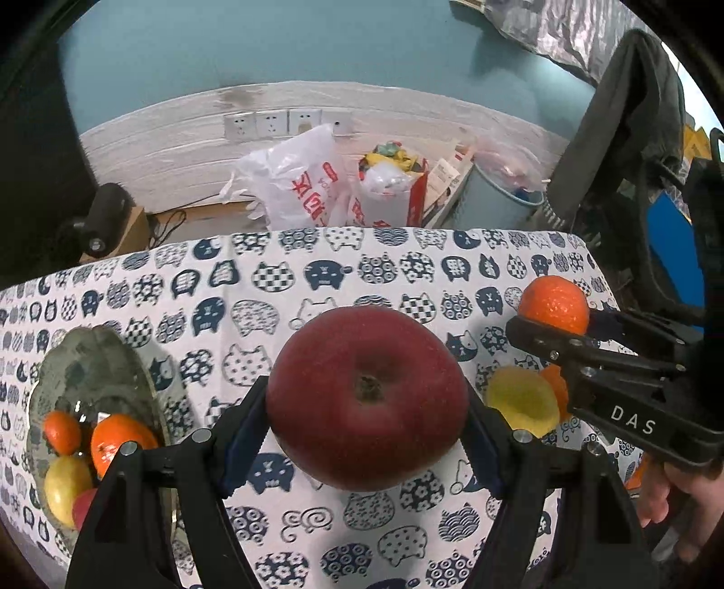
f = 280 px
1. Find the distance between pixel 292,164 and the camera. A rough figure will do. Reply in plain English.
Around 572 millimeters.
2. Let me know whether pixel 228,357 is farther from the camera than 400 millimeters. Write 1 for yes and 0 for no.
0
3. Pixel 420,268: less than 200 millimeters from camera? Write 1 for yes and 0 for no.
0
